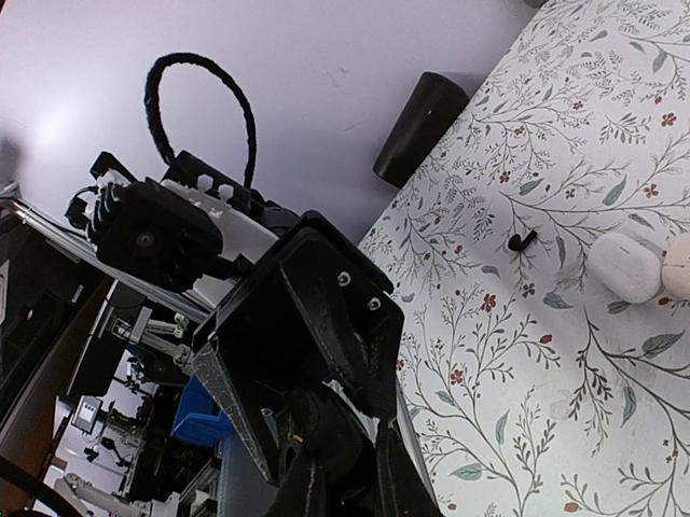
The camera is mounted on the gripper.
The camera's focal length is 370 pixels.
Relative to the TCP, is the charging case at column 623, row 264 off to the right? Reply YES or NO.
Answer:
YES
What is the projected distance from the fingertips to the charging case at column 623, row 264 along the approach direction? Answer in centimeters.
Answer:
11.7
